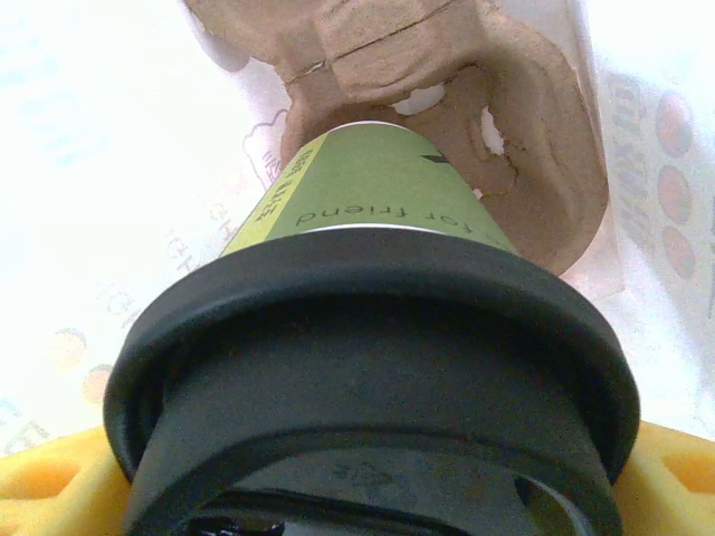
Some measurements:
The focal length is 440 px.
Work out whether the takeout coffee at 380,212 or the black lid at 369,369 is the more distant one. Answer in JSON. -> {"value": "takeout coffee"}
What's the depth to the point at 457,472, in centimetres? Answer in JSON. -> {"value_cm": 6.7}
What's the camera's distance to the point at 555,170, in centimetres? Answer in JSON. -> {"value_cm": 17.2}
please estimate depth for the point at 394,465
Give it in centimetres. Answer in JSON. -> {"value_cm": 6.5}
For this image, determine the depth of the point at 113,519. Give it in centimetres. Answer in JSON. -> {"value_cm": 6.9}
